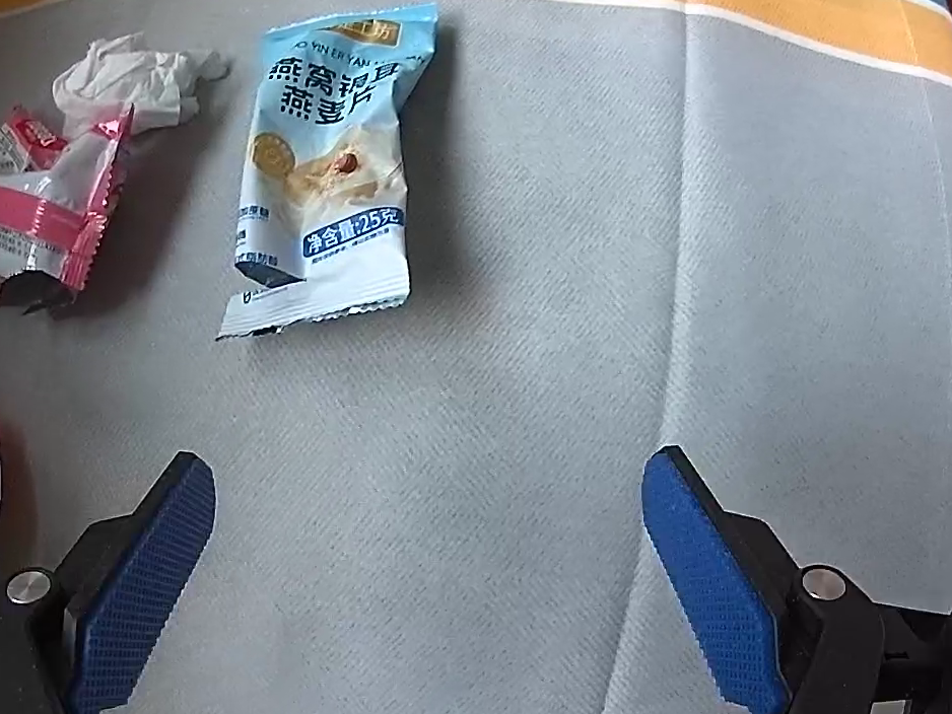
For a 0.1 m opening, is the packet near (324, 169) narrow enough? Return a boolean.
True
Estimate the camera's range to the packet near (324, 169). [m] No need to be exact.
That's 0.18 m.
